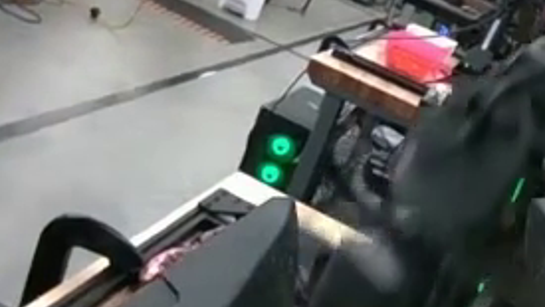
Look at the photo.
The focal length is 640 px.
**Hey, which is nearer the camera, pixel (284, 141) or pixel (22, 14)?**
Pixel (284, 141).

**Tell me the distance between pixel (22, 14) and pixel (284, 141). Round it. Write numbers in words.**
Eight feet.

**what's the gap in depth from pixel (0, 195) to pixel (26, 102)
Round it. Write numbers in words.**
Two feet.

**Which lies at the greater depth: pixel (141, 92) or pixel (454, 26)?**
Pixel (141, 92).

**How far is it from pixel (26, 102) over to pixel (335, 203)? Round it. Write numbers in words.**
Five feet.

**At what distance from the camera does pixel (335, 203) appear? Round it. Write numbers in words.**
Nine feet.

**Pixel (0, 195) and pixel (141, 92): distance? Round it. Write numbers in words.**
Four feet.

